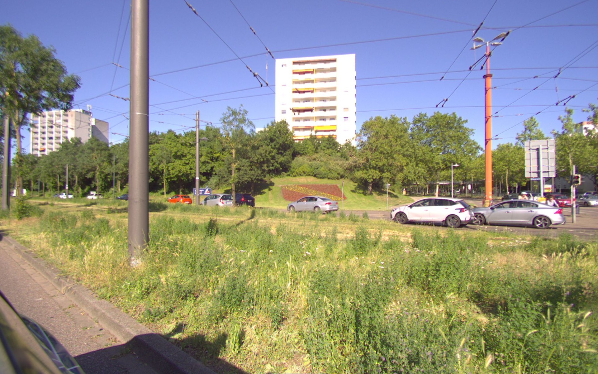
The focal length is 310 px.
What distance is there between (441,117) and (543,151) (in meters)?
44.4

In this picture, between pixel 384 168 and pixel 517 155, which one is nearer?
pixel 384 168

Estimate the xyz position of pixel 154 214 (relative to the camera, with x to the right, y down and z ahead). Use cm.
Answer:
(-918, 181, 2033)

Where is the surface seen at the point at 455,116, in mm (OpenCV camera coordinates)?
(34704, -14473, 66908)

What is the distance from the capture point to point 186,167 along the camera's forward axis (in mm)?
50930

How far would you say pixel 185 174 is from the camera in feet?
163

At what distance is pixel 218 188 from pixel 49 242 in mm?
37972

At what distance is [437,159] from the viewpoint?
67.7 metres

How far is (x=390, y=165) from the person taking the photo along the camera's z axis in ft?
150

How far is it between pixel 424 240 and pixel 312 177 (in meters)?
45.4

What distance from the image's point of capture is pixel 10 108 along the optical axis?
14070 millimetres

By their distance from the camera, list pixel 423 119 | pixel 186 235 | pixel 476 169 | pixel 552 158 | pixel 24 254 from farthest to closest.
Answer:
pixel 476 169 → pixel 423 119 → pixel 552 158 → pixel 186 235 → pixel 24 254

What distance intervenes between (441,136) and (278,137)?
40397 millimetres

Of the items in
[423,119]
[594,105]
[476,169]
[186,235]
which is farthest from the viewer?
[476,169]

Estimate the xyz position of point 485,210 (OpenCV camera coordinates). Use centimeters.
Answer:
(858, 107, 1395)

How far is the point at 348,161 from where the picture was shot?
172 ft

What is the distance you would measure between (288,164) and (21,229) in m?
44.3

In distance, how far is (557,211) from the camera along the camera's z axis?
14.9 m

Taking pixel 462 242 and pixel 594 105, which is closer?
pixel 462 242

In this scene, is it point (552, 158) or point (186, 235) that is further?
point (552, 158)

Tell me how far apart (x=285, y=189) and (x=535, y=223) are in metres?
34.9

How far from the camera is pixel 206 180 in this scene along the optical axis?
2151 inches

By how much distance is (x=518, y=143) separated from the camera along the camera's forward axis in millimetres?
53191
